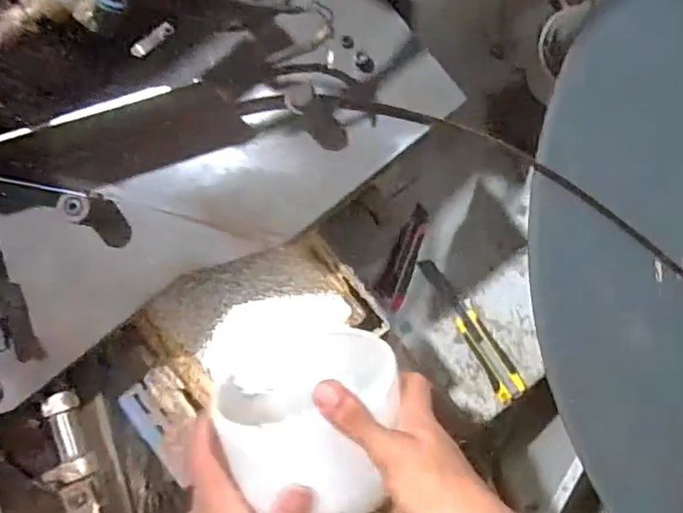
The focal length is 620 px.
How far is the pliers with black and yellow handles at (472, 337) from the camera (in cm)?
80.9
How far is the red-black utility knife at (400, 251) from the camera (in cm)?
81.5
